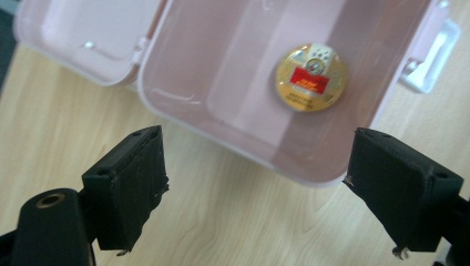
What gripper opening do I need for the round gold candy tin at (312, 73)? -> 7.4 cm.
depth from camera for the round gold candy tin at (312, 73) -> 26.0 cm.
